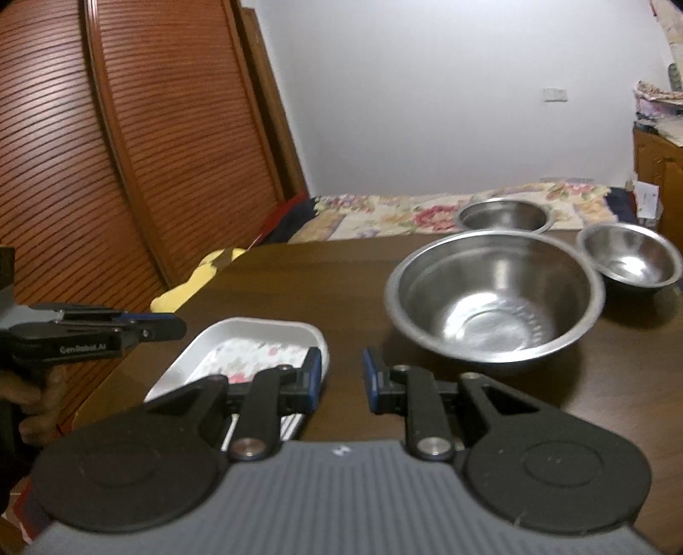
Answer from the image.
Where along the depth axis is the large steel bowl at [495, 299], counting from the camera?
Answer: 0.9 feet
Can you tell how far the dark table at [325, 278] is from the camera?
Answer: 1.4 feet
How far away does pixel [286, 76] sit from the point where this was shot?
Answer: 6.7 feet
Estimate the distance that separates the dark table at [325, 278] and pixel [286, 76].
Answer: 7.6 feet
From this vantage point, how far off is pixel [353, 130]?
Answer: 6.9 feet
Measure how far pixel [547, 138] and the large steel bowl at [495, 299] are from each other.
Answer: 6.6 feet
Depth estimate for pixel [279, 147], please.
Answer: 4.4 feet
